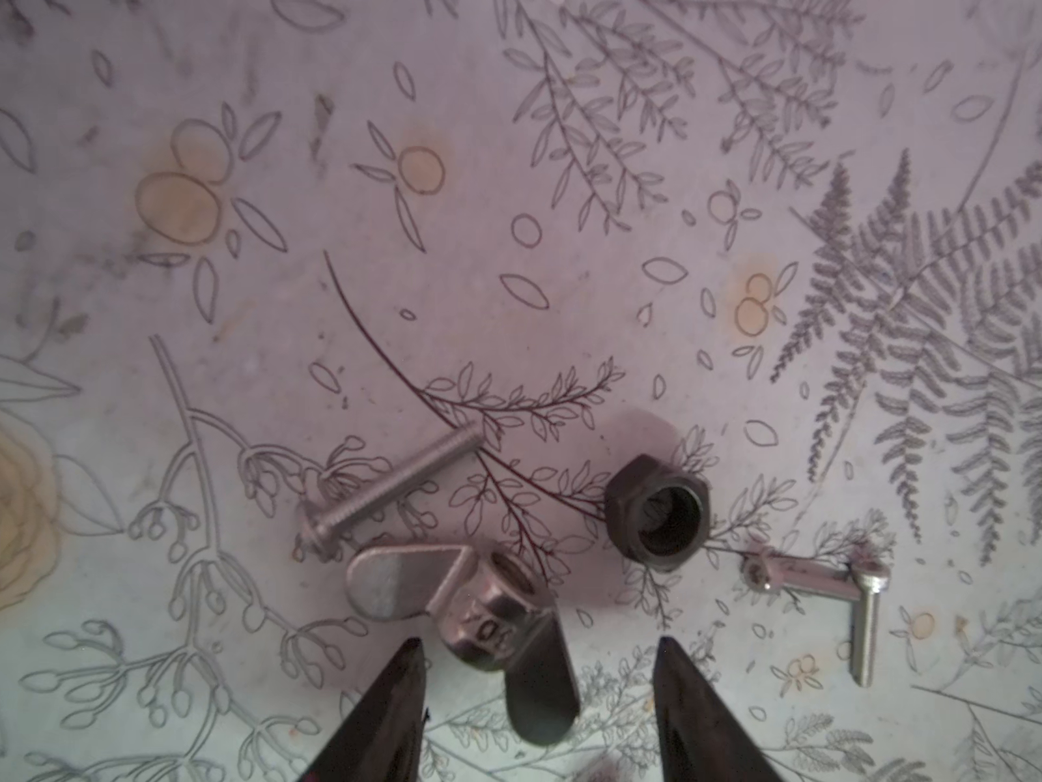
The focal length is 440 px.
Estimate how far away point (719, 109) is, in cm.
9.7
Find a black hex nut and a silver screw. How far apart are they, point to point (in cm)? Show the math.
Black hex nut: at (657, 506), depth ≈ 9.9 cm
Silver screw: at (322, 525), depth ≈ 9.1 cm
Gap in the image plane ≈ 7.1 cm
Depth gap = 9.9 − 9.1 = 0.8 cm
Distance = √(gap in the image plane² + depth gap²) = √(7.1² + 0.8²) = 7.1 cm
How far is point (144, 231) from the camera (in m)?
0.078
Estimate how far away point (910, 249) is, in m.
0.113
